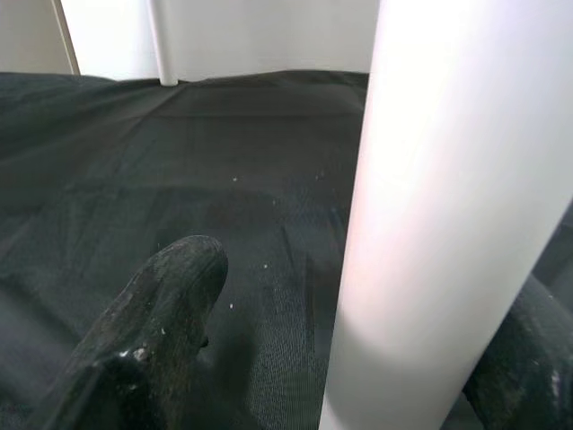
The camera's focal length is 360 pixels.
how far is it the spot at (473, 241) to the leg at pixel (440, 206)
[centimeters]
It comes to 0.7 centimeters.
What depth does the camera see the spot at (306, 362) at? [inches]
5.3 inches or so.
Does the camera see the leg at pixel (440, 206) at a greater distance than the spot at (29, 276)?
no
